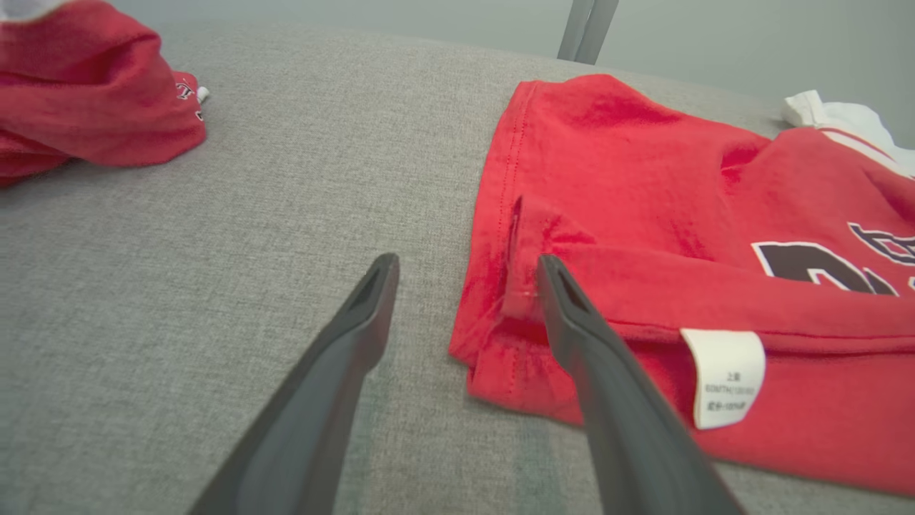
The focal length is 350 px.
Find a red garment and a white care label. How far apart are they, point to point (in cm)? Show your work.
Red garment: at (633, 188), depth ≈ 18.5 cm
White care label: at (729, 355), depth ≈ 10.8 cm
Offset across the image ≈ 6.6 cm
Depth offset = 18.5 - 10.8 = 7.7 cm
Distance = sqrt(offset across the image^2 + depth offset^2) = sqrt(6.6^2 + 7.7^2) = 10.1 cm
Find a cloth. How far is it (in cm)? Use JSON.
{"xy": [805, 109], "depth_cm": 25.7}
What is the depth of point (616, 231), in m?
0.166
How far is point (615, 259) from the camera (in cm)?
13.0
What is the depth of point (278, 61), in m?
0.251
